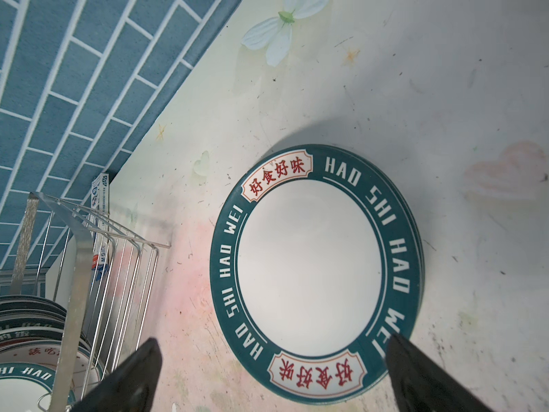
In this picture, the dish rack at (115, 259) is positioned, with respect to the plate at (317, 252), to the left.
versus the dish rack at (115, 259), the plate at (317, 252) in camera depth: closer
